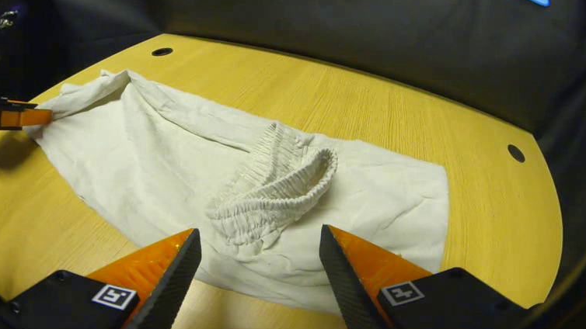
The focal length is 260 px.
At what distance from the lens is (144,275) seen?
8.9cm

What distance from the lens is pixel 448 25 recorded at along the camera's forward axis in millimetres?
339

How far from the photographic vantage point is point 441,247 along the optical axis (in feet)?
0.723

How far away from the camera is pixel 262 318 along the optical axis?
18.3 centimetres

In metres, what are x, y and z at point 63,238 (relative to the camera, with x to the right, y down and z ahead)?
(-0.257, 0.115, 0.186)

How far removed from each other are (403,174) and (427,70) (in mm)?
326

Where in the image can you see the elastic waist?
(277, 185)

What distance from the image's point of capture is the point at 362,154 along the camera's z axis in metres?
0.305

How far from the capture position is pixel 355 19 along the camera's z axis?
1.292 feet

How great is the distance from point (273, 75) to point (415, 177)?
375 millimetres

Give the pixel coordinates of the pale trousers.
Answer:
(165, 163)

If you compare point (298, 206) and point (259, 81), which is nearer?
point (298, 206)

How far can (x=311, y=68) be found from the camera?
0.535 metres

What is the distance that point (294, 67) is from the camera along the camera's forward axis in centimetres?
53.4

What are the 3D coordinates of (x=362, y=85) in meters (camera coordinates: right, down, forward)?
(0.155, -0.187, 0.499)

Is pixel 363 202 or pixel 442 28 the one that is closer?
pixel 363 202

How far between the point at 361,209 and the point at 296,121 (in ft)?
0.691

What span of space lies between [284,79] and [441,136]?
1.123ft

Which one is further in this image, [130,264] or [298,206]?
[298,206]
